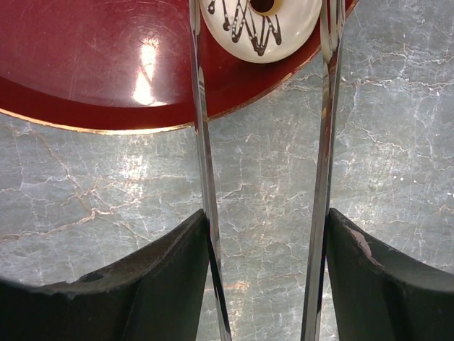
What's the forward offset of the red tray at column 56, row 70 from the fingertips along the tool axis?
~0.080 m.
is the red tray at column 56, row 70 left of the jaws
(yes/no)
Yes.
